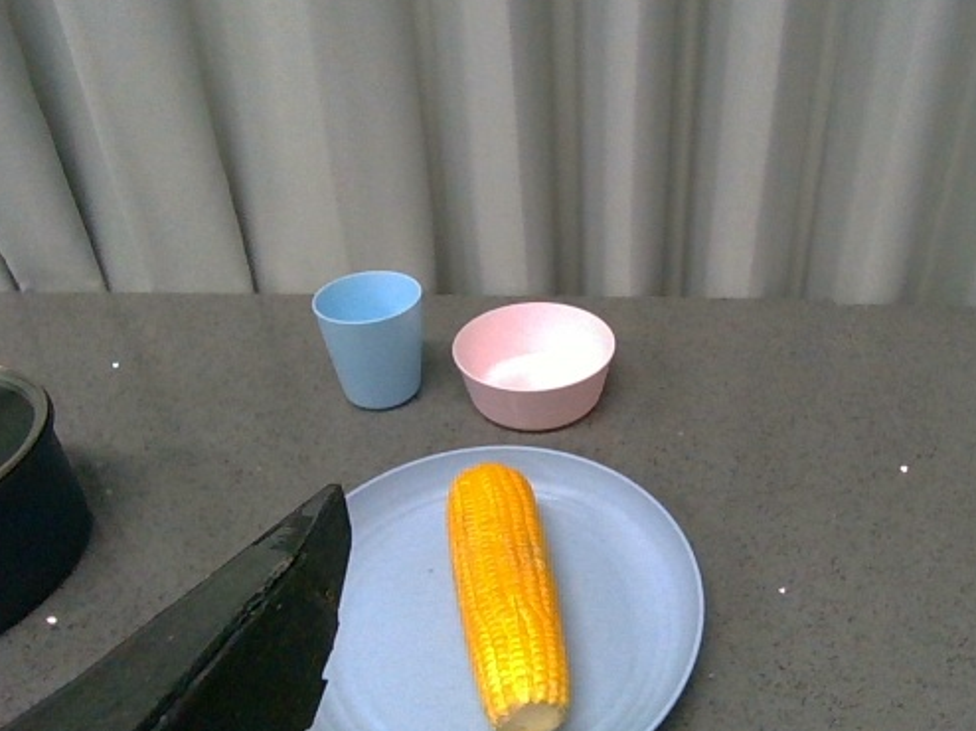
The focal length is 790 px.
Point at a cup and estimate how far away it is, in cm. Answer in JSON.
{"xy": [372, 336], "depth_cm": 54.1}
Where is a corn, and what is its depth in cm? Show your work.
Location: (504, 595)
Edge pixels: (461, 611), (556, 592)
Span in pixels = sqrt((556 - 461)^2 + (611 - 592)^2) = 97 px
Physical span ≈ 4.7 cm
Depth = focal length * physical span / span in pixels = 790 * 4.7 / 97 = 38.3 cm
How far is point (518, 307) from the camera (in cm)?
62.9
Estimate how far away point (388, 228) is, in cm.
70.5
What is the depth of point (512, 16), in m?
0.614
